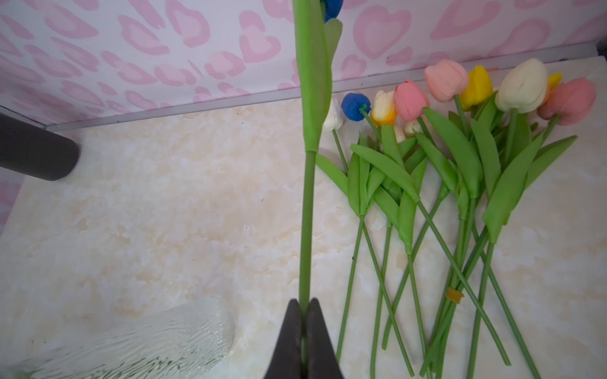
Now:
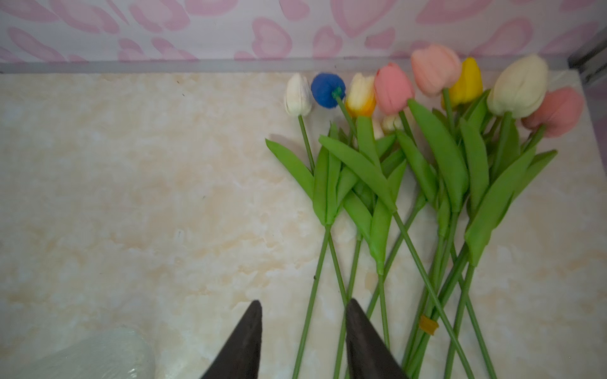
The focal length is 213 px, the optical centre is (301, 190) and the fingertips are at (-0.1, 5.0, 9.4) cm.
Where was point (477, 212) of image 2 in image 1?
[491, 197]
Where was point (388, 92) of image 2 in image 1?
[405, 104]
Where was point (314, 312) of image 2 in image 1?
[354, 287]
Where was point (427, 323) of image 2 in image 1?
[453, 293]
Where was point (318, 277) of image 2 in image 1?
[356, 258]
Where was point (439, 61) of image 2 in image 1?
[447, 75]
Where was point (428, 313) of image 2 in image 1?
[454, 285]
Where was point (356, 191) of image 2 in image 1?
[384, 187]
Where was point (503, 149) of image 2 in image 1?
[512, 141]
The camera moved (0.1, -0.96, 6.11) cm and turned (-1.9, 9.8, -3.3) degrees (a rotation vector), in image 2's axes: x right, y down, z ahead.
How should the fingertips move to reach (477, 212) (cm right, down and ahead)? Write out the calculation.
Match in image 1: (491, 197)
Lens distortion: small
Corrected for the turn = (491, 197) rotated by (1.9, -9.8, 3.3) degrees = (433, 198)
Disparity in x = 433 - 477 = -44 px
Pixels from centre = 433 - 301 = 132 px
Depth = (focal length · move right - pixels from centre · move ahead) / disparity = (213 · 0.1 - 132 · 6.11) / (-44) = (21.3 - 806.52) / (-44) = -785.22 / (-44) = 17.8 cm
Right of the camera = (x - centre x) · depth / focal length = (477 - 301) · 17.8 / 213 = 14.7 cm
Down from the camera = (y - centre y) · depth / focal length = (212 - 190) · 17.8 / 213 = 1.8 cm
From the fingertips = (right, down, depth) - fingertips = (14.7, 1.8, 17.8) - (-0.1, 5.0, 9.4) = (14.8, -3.2, 8.4) cm
Between the fingers? no
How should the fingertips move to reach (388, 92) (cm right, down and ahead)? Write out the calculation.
Match in image 1: (405, 104)
Lens distortion: small
Corrected for the turn = (405, 104) rotated by (1.9, -9.8, 3.3) degrees = (369, 107)
Disparity in x = 369 - 388 = -19 px
Pixels from centre = 369 - 301 = 68 px
Depth = (focal length · move right - pixels from centre · move ahead) / disparity = (213 · 0.1 - 68 · 6.11) / (-19) = (21.3 - 415.48) / (-19) = -394.18 / (-19) = 20.7 cm
Right of the camera ≈ 8.4 cm
Down from the camera ≈ -9.0 cm
From the fingertips = (right, down, depth) - fingertips = (8.4, -9.0, 20.7) - (-0.1, 5.0, 9.4) = (8.5, -14.0, 11.3) cm
Between the fingers? no
